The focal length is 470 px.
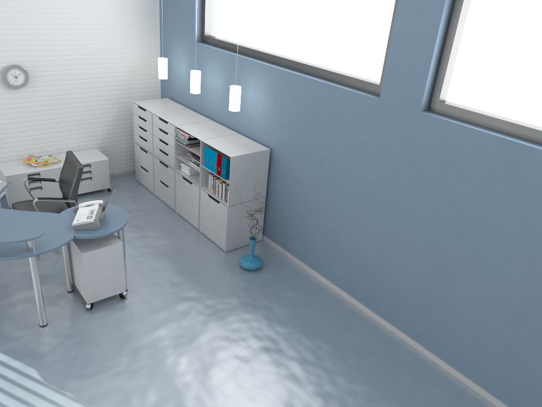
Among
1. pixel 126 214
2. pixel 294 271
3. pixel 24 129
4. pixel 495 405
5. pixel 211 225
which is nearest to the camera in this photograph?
pixel 495 405

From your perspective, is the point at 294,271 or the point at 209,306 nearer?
the point at 209,306

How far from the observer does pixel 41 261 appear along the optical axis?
483 cm

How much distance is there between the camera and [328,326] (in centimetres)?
432

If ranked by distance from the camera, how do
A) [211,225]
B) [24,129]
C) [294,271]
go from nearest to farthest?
[294,271]
[211,225]
[24,129]

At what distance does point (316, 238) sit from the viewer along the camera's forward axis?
16.0 ft

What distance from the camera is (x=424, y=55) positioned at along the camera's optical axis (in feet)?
11.4

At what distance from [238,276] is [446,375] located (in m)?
2.16

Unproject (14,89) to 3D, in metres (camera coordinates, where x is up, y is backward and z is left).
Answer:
(1.36, -5.58, 3.05)

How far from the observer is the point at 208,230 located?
5.47 m

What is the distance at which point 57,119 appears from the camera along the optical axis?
603 cm

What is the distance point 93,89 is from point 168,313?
3436 millimetres

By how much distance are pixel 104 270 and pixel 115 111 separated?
120 inches

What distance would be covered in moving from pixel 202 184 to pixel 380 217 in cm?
219

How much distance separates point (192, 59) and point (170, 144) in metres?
1.16

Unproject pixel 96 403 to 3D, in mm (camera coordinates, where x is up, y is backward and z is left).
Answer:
(-1426, -3360, 1252)

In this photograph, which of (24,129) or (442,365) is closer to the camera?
(442,365)

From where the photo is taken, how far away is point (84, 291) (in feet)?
13.7

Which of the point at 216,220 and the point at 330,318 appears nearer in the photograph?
the point at 330,318

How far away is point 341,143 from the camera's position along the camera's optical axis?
14.2 ft

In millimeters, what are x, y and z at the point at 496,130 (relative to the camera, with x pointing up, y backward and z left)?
(511, -3298, -1582)

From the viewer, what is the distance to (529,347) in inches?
132

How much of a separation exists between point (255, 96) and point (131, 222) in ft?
7.06
